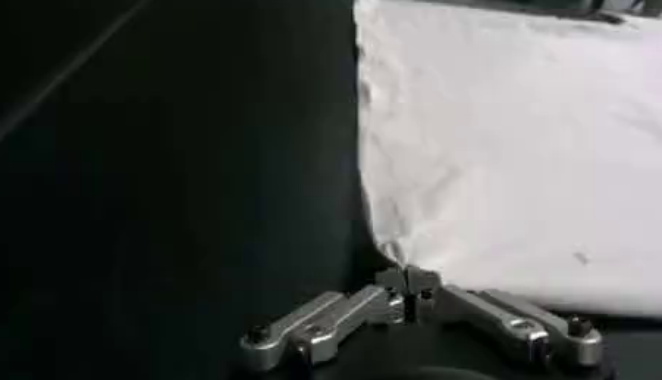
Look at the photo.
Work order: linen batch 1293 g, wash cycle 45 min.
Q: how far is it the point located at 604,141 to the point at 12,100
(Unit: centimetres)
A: ~46.3 cm
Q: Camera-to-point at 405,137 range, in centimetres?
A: ~37.0 cm
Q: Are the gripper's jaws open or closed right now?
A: Closed at the tips
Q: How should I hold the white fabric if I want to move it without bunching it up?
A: Pinch it gently by two corners and lift it evenly so it stays flat.
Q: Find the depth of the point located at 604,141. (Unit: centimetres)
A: ~37.9 cm
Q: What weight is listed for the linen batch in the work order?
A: The linen batch is listed at 1293 g.
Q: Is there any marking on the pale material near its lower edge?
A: A small grey mark
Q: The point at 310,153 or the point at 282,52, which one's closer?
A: The point at 310,153
